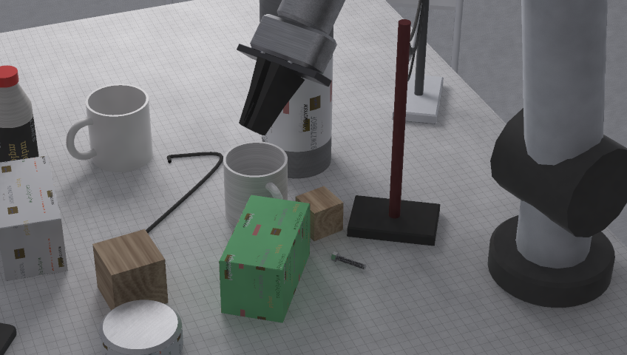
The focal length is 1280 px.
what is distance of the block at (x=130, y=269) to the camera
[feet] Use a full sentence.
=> By my estimate, the block at (x=130, y=269) is 4 feet from the camera.
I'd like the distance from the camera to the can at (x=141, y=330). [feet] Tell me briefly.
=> The can at (x=141, y=330) sits 4 feet from the camera.
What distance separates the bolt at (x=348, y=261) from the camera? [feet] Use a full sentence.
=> The z-distance from the camera to the bolt at (x=348, y=261) is 5 feet.
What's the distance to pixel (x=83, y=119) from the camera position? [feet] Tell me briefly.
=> The depth of pixel (x=83, y=119) is 5 feet.
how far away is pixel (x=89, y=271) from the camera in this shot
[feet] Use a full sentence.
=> From the viewpoint of this photo, pixel (x=89, y=271) is 5 feet away.
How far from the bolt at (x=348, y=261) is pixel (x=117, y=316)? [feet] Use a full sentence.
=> The straight-line distance between pixel (x=117, y=316) and the bolt at (x=348, y=261) is 1 foot.
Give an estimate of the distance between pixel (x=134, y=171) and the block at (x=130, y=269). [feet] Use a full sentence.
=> The real-world distance between pixel (x=134, y=171) and the block at (x=130, y=269) is approximately 1 foot.
